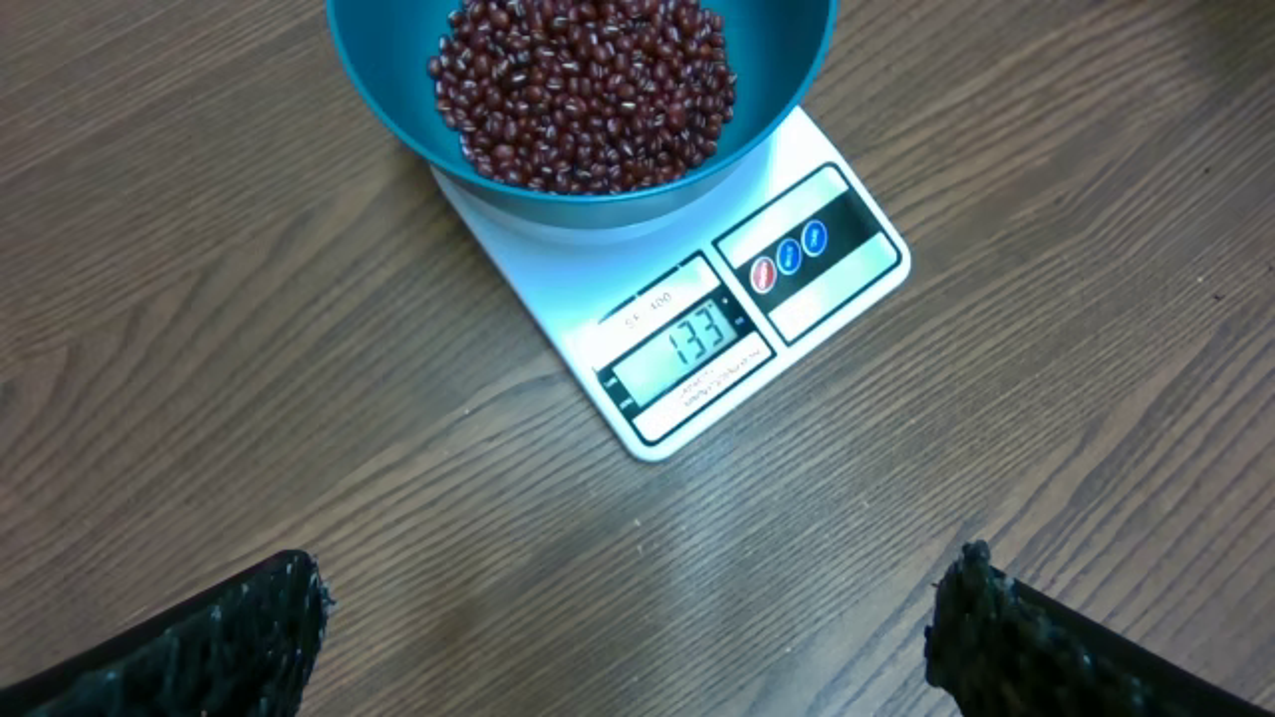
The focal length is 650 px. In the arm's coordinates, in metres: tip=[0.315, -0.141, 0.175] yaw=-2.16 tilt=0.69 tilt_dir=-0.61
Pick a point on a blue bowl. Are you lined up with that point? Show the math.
Blue bowl: at (389, 60)
Going straight down, the gripper lands at: (630, 541)
Error right in the image ≈ -0.090 m
Error up in the image ≈ 0.169 m
Image right, in the arm's axes = (cos(yaw), sin(yaw)) = (cos(-2.16), sin(-2.16)) = (-0.556, -0.831)
Image up, in the arm's axes = (-sin(yaw), cos(yaw)) = (0.831, -0.556)
Move = error right × image right + error up × image up = -0.090 × (-0.556, -0.831) + 0.169 × (0.831, -0.556) = (0.190, -0.019) m
Goal = tip + move = (0.315, -0.141) + (0.190, -0.019) = (0.505, -0.160) m
Distance to move = √(0.190² + (-0.019)²) = 0.191 m
Lined up (within 0.02 m)? 0.191 ≥ 0.02, so no
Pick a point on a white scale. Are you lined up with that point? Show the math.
White scale: at (678, 329)
Going straight down, the gripper lands at: (630, 541)
Error right in the image ≈ 0.018 m
Error up in the image ≈ 0.087 m
Image right, in the arm's axes = (cos(yaw), sin(yaw)) = (cos(-2.16), sin(-2.16)) = (-0.556, -0.831)
Image up, in the arm's axes = (-sin(yaw), cos(yaw)) = (0.831, -0.556)
Move = error right × image right + error up × image up = 0.018 × (-0.556, -0.831) + 0.087 × (0.831, -0.556) = (0.062, -0.063) m
Goal = tip + move = (0.315, -0.141) + (0.062, -0.063) = (0.377, -0.204) m
Distance to move = √(0.062² + (-0.063)²) = 0.088 m
Lined up (within 0.02 m)? 0.088 ≥ 0.02, so no
